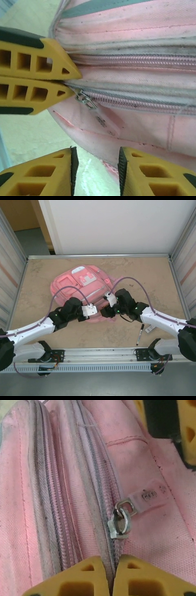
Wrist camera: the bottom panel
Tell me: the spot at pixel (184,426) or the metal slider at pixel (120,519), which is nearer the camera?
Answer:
The spot at pixel (184,426)
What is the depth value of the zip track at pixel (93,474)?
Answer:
10.6 centimeters
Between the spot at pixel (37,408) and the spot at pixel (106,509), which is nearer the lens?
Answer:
The spot at pixel (106,509)
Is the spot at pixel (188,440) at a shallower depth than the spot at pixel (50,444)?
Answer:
Yes
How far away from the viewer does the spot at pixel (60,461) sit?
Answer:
12.0 centimeters
